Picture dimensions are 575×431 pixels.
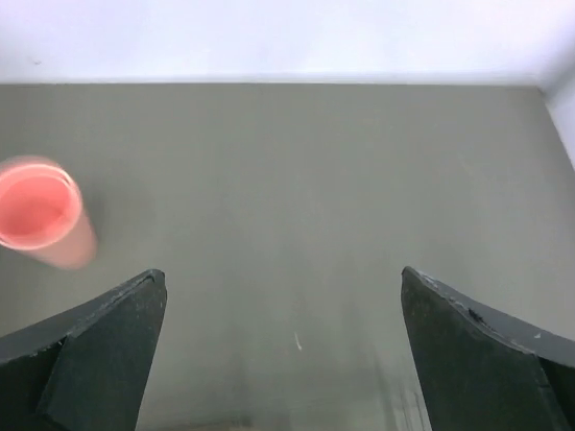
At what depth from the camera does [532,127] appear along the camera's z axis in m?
0.71

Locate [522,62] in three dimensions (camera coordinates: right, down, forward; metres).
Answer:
(0.393, -0.257, 0.691)

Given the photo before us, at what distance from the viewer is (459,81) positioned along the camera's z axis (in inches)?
27.98

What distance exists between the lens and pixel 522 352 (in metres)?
0.07

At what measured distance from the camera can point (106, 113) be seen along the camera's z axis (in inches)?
22.39

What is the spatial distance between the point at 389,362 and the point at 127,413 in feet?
1.49

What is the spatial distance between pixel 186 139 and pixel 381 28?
0.32 meters

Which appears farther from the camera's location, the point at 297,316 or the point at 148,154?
the point at 148,154

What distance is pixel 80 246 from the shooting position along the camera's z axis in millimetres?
429

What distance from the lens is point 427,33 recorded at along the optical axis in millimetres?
599

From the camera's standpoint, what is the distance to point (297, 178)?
1.918 feet

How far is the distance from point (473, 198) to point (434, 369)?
57.2cm

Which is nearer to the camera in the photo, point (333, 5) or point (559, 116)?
point (333, 5)

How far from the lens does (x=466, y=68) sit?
0.69 metres

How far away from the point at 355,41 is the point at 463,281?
37.5cm

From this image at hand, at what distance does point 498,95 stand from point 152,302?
2.484ft

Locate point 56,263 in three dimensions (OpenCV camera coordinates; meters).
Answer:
(-0.257, 0.053, 0.444)

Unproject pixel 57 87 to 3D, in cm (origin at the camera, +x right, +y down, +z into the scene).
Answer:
(-32.6, -18.2, 57.1)

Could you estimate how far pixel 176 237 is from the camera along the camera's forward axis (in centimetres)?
52.0

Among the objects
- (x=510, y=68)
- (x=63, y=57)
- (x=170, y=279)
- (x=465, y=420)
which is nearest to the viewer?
(x=465, y=420)

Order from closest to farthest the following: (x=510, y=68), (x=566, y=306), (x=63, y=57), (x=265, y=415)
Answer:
(x=265, y=415) < (x=63, y=57) < (x=566, y=306) < (x=510, y=68)

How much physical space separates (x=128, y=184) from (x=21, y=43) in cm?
21.9
